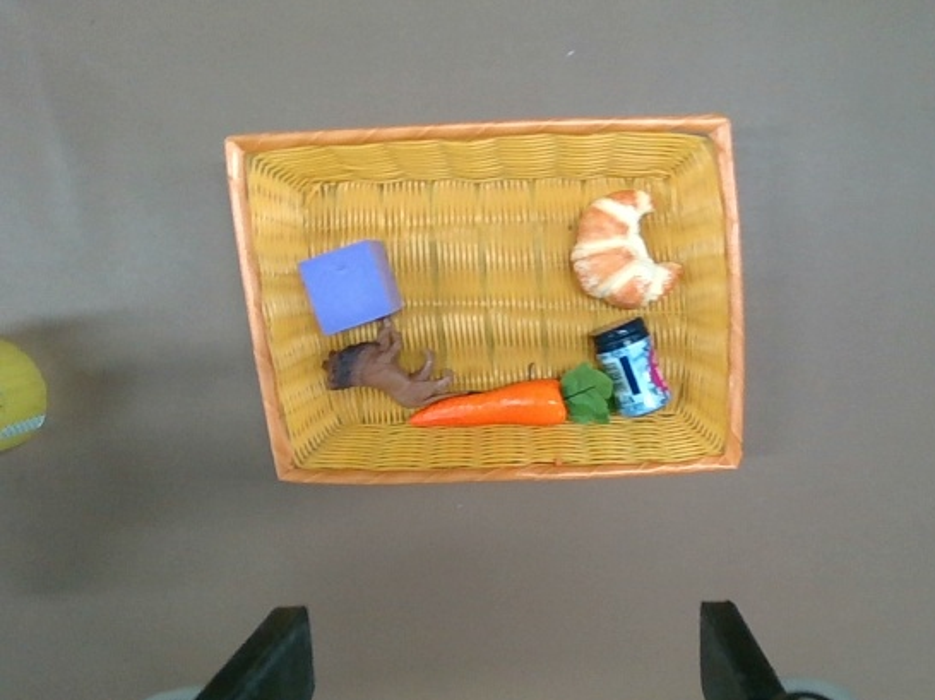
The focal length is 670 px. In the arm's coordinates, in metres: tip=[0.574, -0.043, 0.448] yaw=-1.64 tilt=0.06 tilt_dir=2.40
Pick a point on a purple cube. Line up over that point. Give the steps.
Purple cube: pixel (351, 288)
Where the gripper would land: (552, 361)
Offset right in the image ≈ -0.157 m
Offset up in the image ≈ 0.068 m
Image right, in the arm's axes = (cos(yaw), sin(yaw)) = (cos(-1.64), sin(-1.64)) = (-0.069, -0.998)
Image up, in the arm's axes = (-sin(yaw), cos(yaw)) = (0.998, -0.069)
Move = offset right × image right + offset up × image up = -0.157 × (-0.069, -0.998) + 0.068 × (0.998, -0.069) = (0.079, 0.152) m
Target = tip + move = (0.574, -0.043) + (0.079, 0.152) = (0.653, 0.109) m
Length of the move = √(0.079² + 0.152²) = 0.171 m
Lined up already (within 0.02 m)? 0.171 ≥ 0.02, so no
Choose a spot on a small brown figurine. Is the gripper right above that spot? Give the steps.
Small brown figurine: pixel (363, 365)
Where the gripper would land: (552, 361)
Offset right in the image ≈ -0.161 m
Offset up in the image ≈ 0.002 m
Image right, in the arm's axes = (cos(yaw), sin(yaw)) = (cos(-1.64), sin(-1.64)) = (-0.069, -0.998)
Image up, in the arm's axes = (-sin(yaw), cos(yaw)) = (0.998, -0.069)
Move = offset right × image right + offset up × image up = -0.161 × (-0.069, -0.998) + 0.002 × (0.998, -0.069) = (0.013, 0.161) m
Target = tip + move = (0.574, -0.043) + (0.013, 0.161) = (0.587, 0.118) m
Length of the move = √(0.013² + 0.161²) = 0.162 m
Lined up (within 0.02 m)? 0.162 ≥ 0.02, so no
